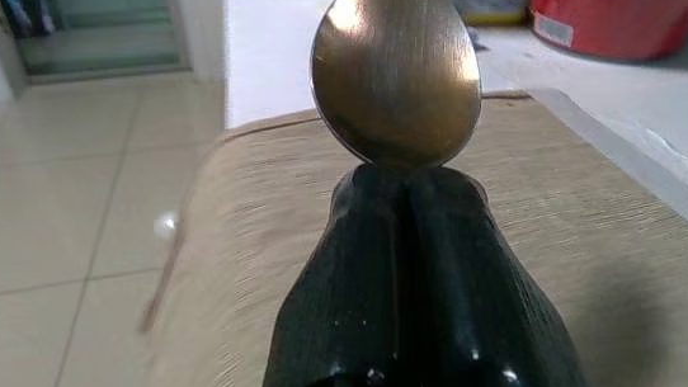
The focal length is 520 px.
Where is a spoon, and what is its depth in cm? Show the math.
Position in the image: (395, 65)
Endpoints: (325, 120), (465, 27)
Size in pixels = √((465 - 325)² + (120 - 27)²) = 168 px
Physical size ≈ 4.3 cm
Distance = focal length × physical size / size in pixels = 520 × 4.3 / 168 = 13.3 cm
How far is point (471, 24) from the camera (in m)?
0.370
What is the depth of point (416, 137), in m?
0.121
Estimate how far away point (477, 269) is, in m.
0.064
